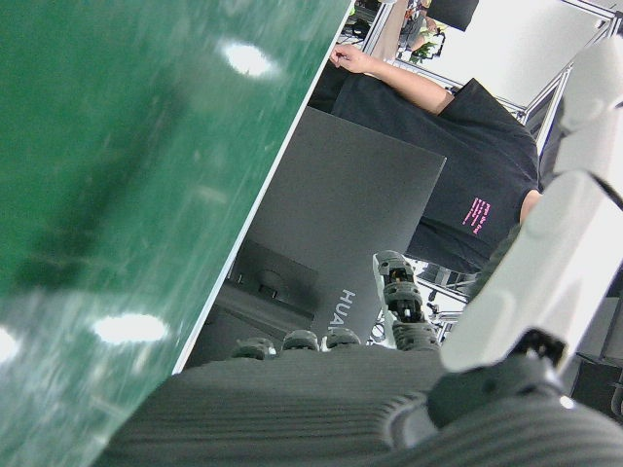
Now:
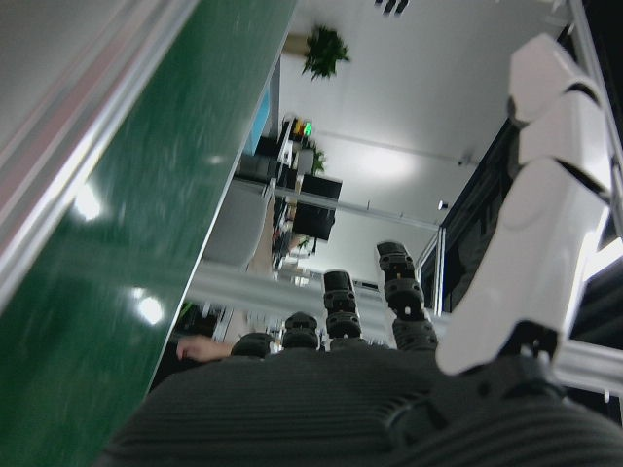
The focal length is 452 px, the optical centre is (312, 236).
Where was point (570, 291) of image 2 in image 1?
on the gripper
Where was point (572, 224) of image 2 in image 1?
moved
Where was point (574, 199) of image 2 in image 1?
moved
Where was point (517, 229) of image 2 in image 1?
on the gripper
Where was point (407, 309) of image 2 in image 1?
on the gripper
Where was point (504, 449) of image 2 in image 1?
on the gripper
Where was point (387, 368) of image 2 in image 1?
on the gripper
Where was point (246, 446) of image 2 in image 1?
on the gripper
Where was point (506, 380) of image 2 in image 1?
on the gripper
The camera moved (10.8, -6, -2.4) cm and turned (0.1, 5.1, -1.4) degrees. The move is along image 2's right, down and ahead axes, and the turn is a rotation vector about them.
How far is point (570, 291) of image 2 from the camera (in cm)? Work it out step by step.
Same point in image 1: it moves with the camera, so can't triangulate
Depth by eye ≈ 7.2 cm
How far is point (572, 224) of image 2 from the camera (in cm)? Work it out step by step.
Same point in image 1: it moved, so can't triangulate
Depth by eye ≈ 7.5 cm
